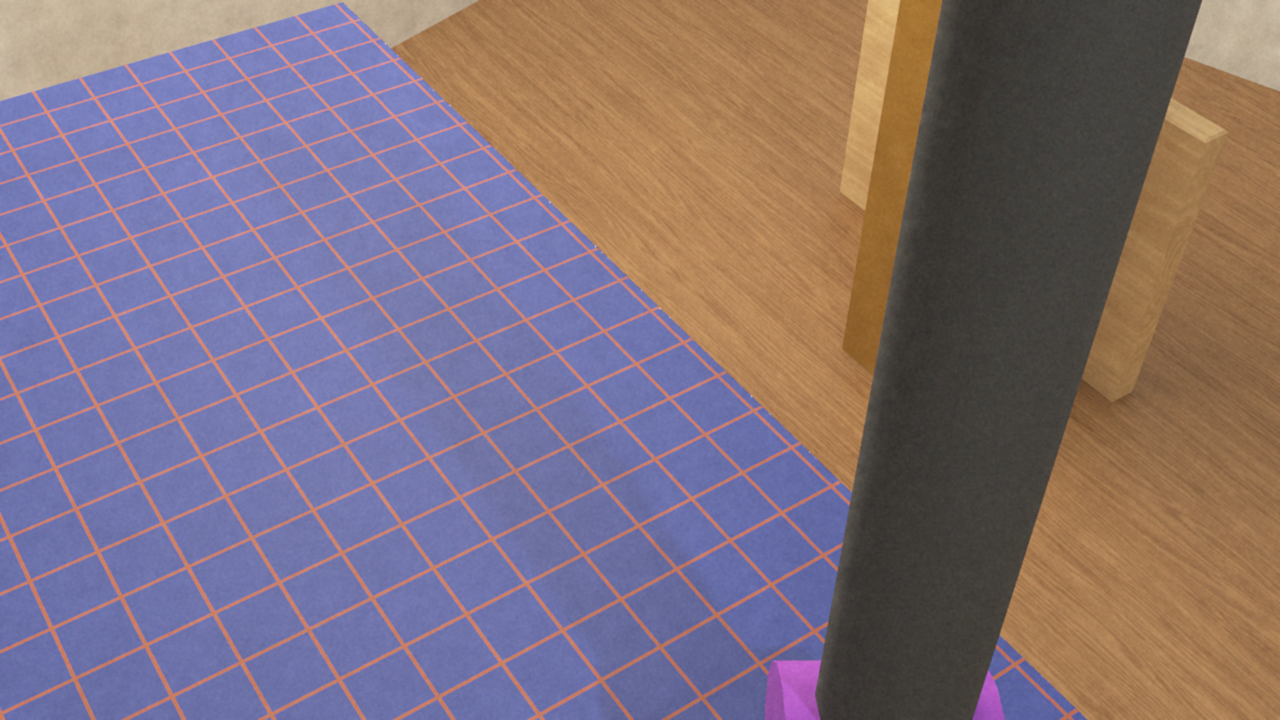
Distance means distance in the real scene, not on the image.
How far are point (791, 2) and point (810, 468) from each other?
2469 mm

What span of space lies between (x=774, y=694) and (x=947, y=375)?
0.807ft

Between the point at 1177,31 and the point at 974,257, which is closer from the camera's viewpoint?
the point at 1177,31

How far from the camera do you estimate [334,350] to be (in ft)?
3.266

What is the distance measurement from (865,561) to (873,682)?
6.1 cm

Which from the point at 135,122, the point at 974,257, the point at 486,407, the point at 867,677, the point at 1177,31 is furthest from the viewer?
the point at 135,122

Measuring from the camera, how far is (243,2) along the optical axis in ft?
8.693

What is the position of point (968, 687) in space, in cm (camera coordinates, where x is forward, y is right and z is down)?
(54.0, 12.7, 12.6)

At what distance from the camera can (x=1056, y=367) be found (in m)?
0.426

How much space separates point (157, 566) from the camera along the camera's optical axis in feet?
2.795

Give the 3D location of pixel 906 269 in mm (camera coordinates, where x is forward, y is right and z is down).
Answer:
(428, 81, -28)

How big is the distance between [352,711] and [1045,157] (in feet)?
1.803

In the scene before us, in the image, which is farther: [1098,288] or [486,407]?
[486,407]

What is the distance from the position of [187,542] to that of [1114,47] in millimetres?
680

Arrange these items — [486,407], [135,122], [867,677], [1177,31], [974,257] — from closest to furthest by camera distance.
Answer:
[1177,31]
[974,257]
[867,677]
[486,407]
[135,122]

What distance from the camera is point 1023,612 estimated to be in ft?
6.460

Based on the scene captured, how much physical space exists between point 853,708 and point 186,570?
0.465 meters

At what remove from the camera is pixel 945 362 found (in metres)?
0.429

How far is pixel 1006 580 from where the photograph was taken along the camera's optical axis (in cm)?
50.1

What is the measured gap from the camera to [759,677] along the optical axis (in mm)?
804

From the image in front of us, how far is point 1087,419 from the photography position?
88.64 inches

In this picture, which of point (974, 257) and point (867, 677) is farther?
point (867, 677)

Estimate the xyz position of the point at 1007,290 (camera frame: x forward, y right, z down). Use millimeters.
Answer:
(403, 106, -20)
